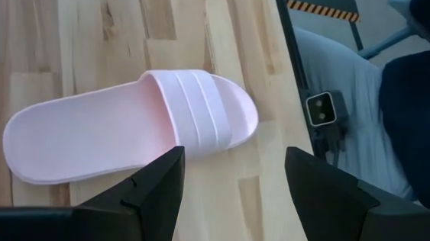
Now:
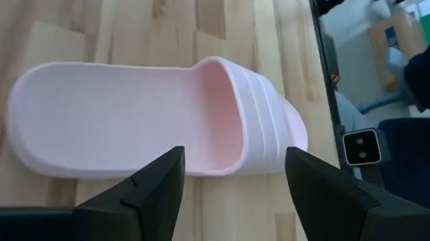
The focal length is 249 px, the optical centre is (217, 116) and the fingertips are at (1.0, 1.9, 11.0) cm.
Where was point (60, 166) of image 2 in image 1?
[51, 179]
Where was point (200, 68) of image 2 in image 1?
[143, 80]
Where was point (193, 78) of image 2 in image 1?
[140, 90]
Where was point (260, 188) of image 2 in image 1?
[222, 162]
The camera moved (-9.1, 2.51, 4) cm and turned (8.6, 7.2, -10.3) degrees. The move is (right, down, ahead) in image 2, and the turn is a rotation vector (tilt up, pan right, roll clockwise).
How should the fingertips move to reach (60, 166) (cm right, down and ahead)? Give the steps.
Same point in image 1: (51, 179)
Lens distortion: small
With the camera's turn undone = (51, 179) rotated by (-8.6, -7.2, 10.3) degrees = (-22, 190)
Parallax in x = -22 - 60 = -82 px
Pixels from centre = -22 - 217 = -239 px
Depth = (focal length · move right - pixels from centre · move ahead) / parallax = (249 · (-9.1) - (-239) · 4) / (-82) = (-2265.9 - (-956)) / (-82) = -1309.9 / (-82) = 16.0 cm
Right of the camera = (x - centre x) · depth / focal length = (60 - 217) · 16.0 / 249 = -10.1 cm
Down from the camera = (y - centre y) · depth / focal length = (166 - 116) · 16.0 / 249 = 3.2 cm
Offset = (right, down, depth) - fingertips = (-10.1, 3.2, 16.0) - (1.0, 1.9, 11.0) = (-11.1, 1.3, 5.0) cm
Between the fingers? no
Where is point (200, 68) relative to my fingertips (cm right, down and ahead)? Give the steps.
Same point in image 1: (143, 80)
Lens distortion: small
With the camera's turn undone = (143, 80) rotated by (-8.6, -7.2, 10.3) degrees = (114, 101)
Parallax in x = 114 - 200 = -86 px
Pixels from centre = 114 - 217 = -103 px
Depth = (focal length · move right - pixels from centre · move ahead) / parallax = (249 · (-9.1) - (-103) · 4) / (-86) = (-2265.9 - (-412)) / (-86) = -1853.9 / (-86) = 21.6 cm
Right of the camera = (x - centre x) · depth / focal length = (200 - 217) · 21.6 / 249 = -1.5 cm
Down from the camera = (y - centre y) · depth / focal length = (68 - 116) · 21.6 / 249 = -4.2 cm
Offset = (right, down, depth) - fingertips = (-1.5, -4.2, 21.6) - (1.0, 1.9, 11.0) = (-2.5, -6.1, 10.6) cm
Between the fingers? no
